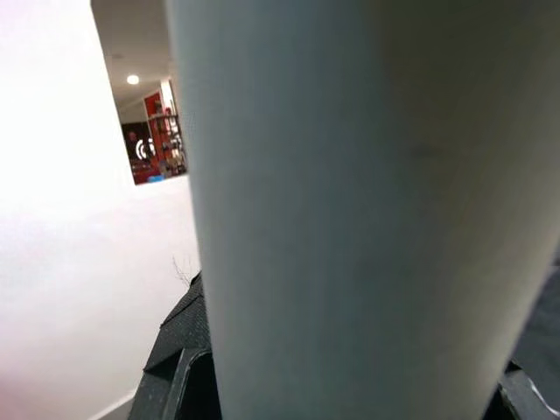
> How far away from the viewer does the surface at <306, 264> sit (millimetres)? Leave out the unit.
47
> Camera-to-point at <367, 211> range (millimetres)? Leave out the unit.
43
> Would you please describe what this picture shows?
A large, smooth grey object fills much of the view very close to the camera, with black gripper parts at the bottom edge, a white wall on the left, and an opening through which a lit ceiling light and some red items can be seen.
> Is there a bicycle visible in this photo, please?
No, there is no bicycle visible in the photo.
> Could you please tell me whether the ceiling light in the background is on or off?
The ceiling light is on.
